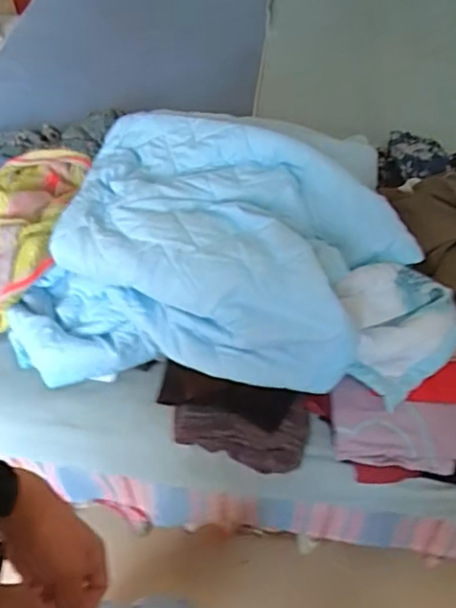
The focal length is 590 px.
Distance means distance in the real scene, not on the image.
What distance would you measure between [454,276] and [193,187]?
48.5 centimetres

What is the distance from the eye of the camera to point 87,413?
0.964m

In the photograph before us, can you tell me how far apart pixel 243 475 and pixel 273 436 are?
9.5 cm

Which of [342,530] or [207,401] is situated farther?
[342,530]

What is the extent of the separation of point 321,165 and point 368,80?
99.7 cm

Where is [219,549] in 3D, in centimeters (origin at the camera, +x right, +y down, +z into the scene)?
(-1.8, 54.3, 135.5)

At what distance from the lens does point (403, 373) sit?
91.5cm

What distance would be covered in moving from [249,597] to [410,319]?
798 mm

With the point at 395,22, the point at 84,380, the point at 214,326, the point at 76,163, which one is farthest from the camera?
the point at 395,22

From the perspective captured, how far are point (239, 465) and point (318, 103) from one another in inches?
49.91

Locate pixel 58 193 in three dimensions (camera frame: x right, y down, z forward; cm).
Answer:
(-34.0, -22.3, 119.6)

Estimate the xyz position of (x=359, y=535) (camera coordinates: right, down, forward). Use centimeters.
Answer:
(23.2, 40.6, 106.2)

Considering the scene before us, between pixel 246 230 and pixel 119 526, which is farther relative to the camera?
pixel 119 526

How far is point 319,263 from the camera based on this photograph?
830mm

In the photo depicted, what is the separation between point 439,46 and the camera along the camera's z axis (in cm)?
172.5

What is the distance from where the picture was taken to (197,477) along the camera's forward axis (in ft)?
3.163

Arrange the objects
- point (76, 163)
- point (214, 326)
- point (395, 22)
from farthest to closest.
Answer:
point (395, 22) → point (76, 163) → point (214, 326)

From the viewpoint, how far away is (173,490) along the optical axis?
999mm

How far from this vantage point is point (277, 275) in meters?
0.841

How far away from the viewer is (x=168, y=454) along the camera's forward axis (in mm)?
941

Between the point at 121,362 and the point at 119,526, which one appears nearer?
the point at 121,362

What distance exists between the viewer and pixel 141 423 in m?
0.954

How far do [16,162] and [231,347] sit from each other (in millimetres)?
687
